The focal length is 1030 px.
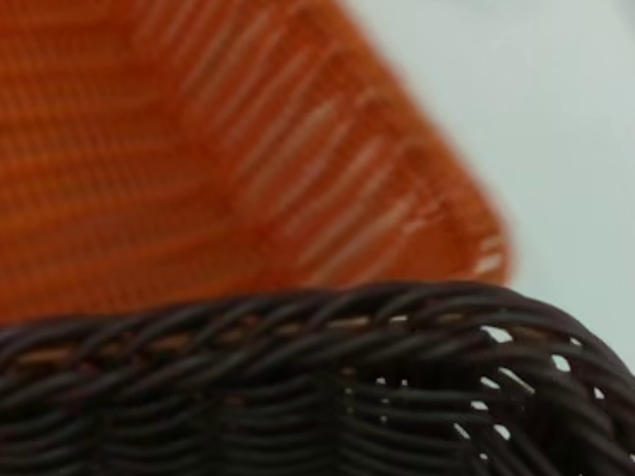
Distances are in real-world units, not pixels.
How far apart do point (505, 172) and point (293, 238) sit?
0.486 feet

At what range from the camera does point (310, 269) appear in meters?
0.375

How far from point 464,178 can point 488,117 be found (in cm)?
18.0

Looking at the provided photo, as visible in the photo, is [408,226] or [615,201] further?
[615,201]

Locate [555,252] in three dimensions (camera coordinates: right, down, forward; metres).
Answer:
(0.108, 0.006, 0.467)

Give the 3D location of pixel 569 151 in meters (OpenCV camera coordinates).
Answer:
(0.125, -0.043, 0.513)

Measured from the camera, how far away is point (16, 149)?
1.263 ft

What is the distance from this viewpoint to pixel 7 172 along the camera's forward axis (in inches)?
14.91

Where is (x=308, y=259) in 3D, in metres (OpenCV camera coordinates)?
(-0.003, 0.008, 0.376)

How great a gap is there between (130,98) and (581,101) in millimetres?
245

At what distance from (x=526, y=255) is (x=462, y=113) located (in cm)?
8.3

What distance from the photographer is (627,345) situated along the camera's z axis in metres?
0.448

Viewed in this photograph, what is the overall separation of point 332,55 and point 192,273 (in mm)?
91

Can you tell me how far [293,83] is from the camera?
0.377 m

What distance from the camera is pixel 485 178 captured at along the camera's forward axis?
480mm

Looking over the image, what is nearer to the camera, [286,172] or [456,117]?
[286,172]

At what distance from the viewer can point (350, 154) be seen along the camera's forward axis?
1.180 ft

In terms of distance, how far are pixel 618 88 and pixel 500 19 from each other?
0.244 feet

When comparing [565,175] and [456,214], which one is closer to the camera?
[456,214]

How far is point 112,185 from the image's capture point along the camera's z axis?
15.25 inches

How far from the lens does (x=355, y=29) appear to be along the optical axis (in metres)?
0.364
